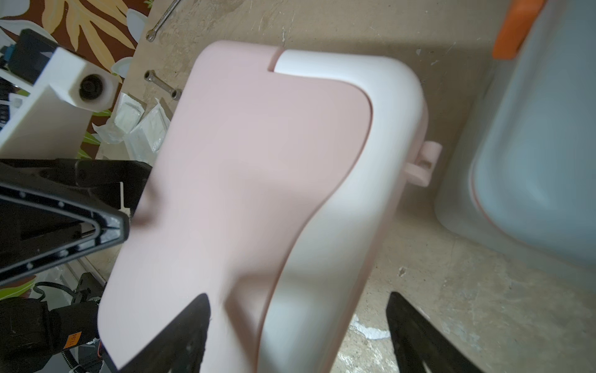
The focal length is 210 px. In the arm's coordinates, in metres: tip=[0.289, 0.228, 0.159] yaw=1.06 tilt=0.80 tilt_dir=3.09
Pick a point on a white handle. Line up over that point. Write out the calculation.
White handle: at (296, 332)
Spot straight below the gripper: (297, 305)
Gap right in the image ≈ 0.003 m
Gap up in the image ≈ -0.007 m
Image right, in the arm's axes = (cos(yaw), sin(yaw)) = (cos(1.06), sin(1.06)) = (0.489, 0.872)
Image up, in the arm's axes = (-sin(yaw), cos(yaw)) = (-0.872, 0.489)
Move = gap right * image right + gap up * image up = 0.003 * (0.489, 0.872) + (-0.007) * (-0.872, 0.489) = (0.008, -0.001) m
Goal = tip + move = (0.289, 0.228) + (0.008, -0.001) = (0.297, 0.227) m
Distance to move = sqrt(0.008^2 + (-0.001)^2) = 0.008 m
Lined up before the move (within 0.02 m)? 0.008 < 0.02, so yes
